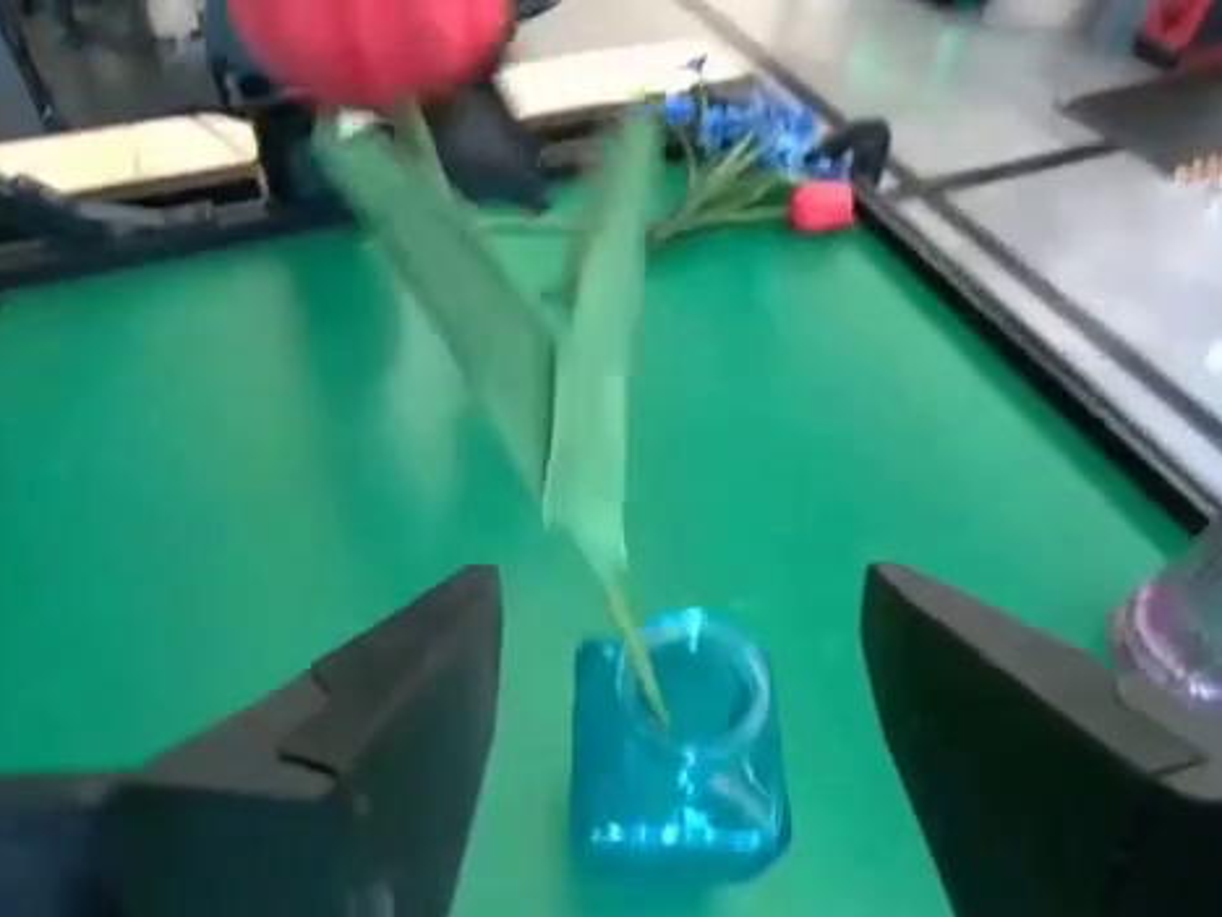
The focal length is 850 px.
The width across the blue vase works out to 63 mm.
The camera sees the blue vase at a depth of 251 mm.
